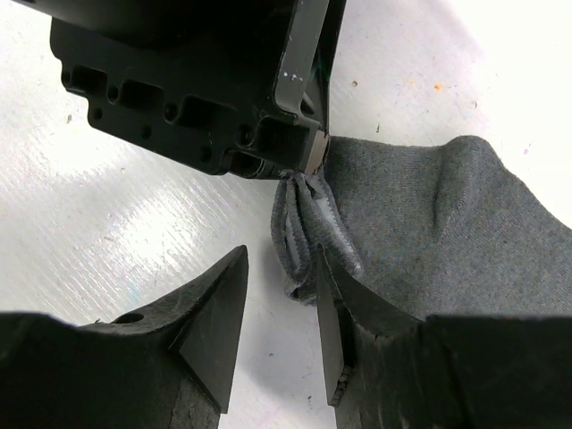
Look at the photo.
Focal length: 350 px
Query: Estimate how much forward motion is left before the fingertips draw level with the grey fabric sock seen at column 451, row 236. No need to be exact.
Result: I'd say 0.02 m.
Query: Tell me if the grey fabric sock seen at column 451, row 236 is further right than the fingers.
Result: Yes
